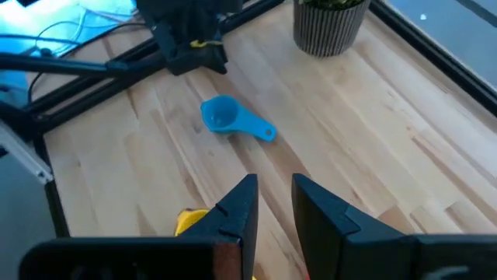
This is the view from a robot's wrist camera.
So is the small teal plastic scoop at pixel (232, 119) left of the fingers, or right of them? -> Left.
